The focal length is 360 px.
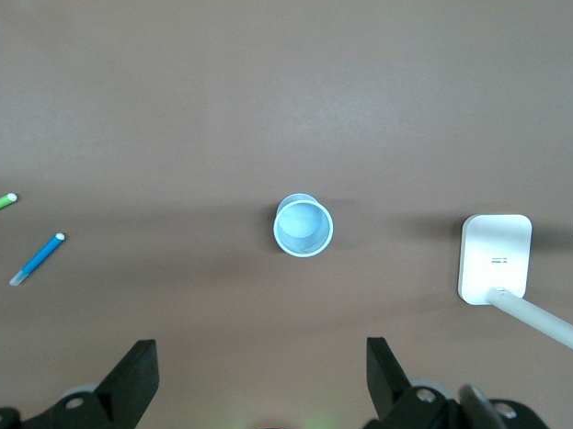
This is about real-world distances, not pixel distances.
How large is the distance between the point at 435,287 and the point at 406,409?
0.62 meters

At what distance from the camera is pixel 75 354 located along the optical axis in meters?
0.67

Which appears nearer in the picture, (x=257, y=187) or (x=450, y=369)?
(x=257, y=187)

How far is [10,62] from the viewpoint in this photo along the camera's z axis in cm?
58.6

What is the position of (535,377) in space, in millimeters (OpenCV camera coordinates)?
(491, 321, 696)

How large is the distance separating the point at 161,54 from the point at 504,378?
2.875 feet

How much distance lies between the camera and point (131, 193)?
2.047 ft

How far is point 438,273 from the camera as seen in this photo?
0.66 meters

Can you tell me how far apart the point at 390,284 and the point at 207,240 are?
0.34m

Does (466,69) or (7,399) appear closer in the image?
(466,69)

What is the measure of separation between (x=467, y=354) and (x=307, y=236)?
394 mm

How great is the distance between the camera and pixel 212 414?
27.43 inches

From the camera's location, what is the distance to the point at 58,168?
0.61 metres

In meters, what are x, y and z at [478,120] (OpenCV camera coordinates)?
(0.334, -0.163, 0.615)

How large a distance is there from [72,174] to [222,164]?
0.864ft

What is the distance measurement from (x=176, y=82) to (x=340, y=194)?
0.34 meters

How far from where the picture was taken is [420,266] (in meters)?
0.66

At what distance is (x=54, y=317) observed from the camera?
65.8 centimetres

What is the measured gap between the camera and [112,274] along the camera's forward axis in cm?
64.7

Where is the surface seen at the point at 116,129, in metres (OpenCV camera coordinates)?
(-0.292, -0.145, 0.606)

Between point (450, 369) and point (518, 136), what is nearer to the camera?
point (518, 136)
